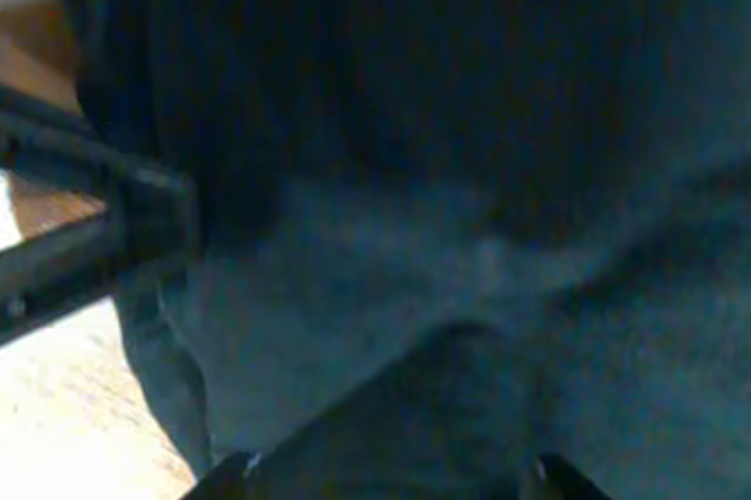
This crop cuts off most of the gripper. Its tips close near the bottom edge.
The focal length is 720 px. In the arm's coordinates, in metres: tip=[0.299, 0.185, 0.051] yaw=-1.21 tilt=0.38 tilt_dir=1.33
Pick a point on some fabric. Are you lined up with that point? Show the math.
Fabric: at (578, 122)
Going straight down, the gripper lands at: (478, 345)
Gap right in the image ≈ 0.017 m
Gap up in the image ≈ 0.045 m
Image right, in the arm's axes = (cos(yaw), sin(yaw)) = (cos(-1.21), sin(-1.21)) = (0.353, -0.936)
Image up, in the arm's axes = (-sin(yaw), cos(yaw)) = (0.936, 0.353)
Move = gap right · image right + gap up · image up = 0.017 · (0.353, -0.936) + 0.045 · (0.936, 0.353) = (0.048, 0.000) m
New position = tip + move = (0.299, 0.185) + (0.048, 0.000) = (0.347, 0.185) m
Length of the move = √(0.048² + 0.000²) = 0.048 m
Lined up (within 0.02 m)? 0.048 ≥ 0.02, so no
